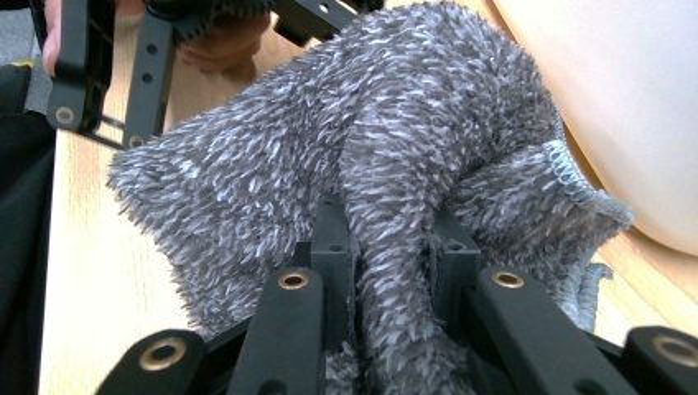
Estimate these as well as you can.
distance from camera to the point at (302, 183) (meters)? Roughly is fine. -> 0.09 m
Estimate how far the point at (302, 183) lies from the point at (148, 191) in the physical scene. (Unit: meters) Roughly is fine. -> 0.04 m
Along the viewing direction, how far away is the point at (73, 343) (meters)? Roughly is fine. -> 0.13 m
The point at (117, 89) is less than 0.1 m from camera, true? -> no
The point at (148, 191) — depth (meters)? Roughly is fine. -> 0.09 m
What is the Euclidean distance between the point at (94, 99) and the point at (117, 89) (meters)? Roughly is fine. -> 0.10 m
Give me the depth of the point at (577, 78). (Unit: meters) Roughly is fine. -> 0.17 m
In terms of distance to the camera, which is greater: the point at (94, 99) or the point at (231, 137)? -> the point at (94, 99)
